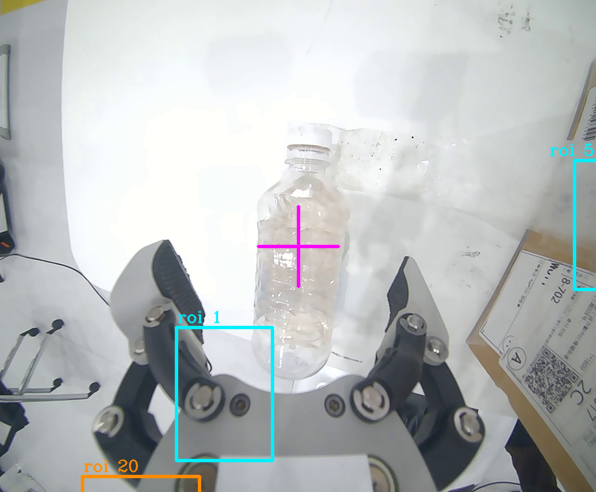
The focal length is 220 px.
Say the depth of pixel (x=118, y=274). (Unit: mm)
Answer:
265 millimeters.
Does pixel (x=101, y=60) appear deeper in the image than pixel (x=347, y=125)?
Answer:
yes
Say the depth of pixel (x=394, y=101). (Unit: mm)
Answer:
Depth: 158 millimeters.
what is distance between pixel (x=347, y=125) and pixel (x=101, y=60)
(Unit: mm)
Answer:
About 250 millimeters apart.
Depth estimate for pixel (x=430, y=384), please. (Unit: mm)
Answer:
77 millimeters or so.
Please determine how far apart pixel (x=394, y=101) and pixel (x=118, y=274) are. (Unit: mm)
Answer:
They're about 336 millimeters apart.
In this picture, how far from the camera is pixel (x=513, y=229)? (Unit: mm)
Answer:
The depth is 161 millimeters.
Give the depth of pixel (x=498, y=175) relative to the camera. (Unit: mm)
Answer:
155 millimeters or so.
